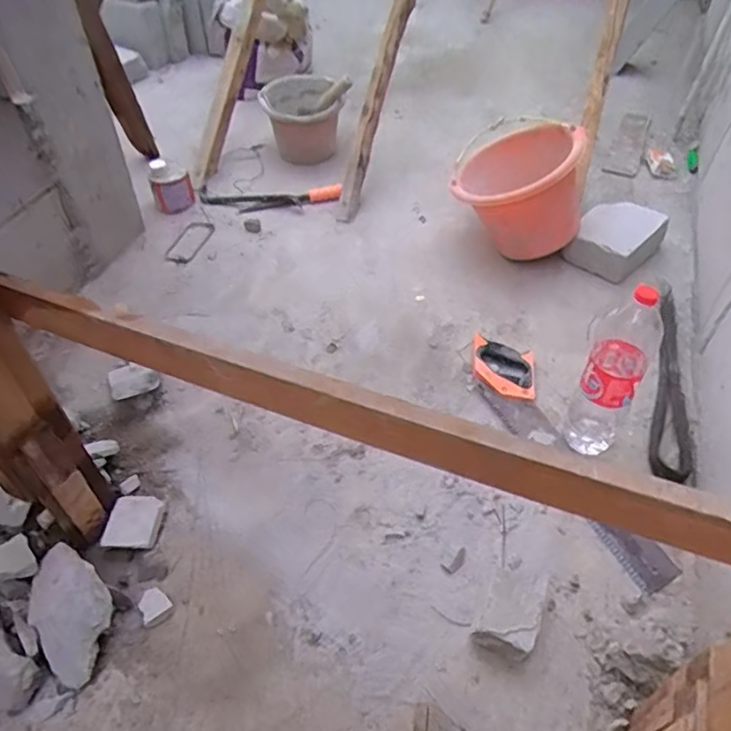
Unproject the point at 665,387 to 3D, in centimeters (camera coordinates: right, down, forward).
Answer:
(52.9, 3.8, 107.5)

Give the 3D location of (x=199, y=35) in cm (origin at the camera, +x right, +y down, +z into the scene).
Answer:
(-54.2, -107.3, 198.1)

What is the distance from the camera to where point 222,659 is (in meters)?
0.81

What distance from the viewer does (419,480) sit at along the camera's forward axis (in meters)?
0.99

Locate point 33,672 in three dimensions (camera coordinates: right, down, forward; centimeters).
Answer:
(-41.2, 38.1, 75.7)

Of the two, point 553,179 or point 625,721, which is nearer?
point 625,721

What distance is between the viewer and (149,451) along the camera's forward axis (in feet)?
3.38

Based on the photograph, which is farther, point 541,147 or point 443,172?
point 443,172

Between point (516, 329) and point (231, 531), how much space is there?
0.67 metres

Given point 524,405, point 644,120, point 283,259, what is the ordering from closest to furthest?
point 524,405
point 283,259
point 644,120

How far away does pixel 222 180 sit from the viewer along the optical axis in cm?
151.0

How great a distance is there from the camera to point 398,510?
955mm

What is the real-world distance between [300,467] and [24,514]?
0.41m

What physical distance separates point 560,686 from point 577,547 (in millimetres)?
199

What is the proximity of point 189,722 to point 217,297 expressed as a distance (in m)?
0.79

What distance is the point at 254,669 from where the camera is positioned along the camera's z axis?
80.5 centimetres

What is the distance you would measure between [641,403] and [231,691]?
32.01 inches

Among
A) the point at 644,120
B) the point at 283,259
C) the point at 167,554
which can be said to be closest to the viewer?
the point at 167,554

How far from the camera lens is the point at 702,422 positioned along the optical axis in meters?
1.01

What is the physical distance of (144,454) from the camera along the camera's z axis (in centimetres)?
102.4

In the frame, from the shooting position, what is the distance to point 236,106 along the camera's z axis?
5.083ft

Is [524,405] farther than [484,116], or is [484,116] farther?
[484,116]

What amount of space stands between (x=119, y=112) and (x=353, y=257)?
57.6 centimetres
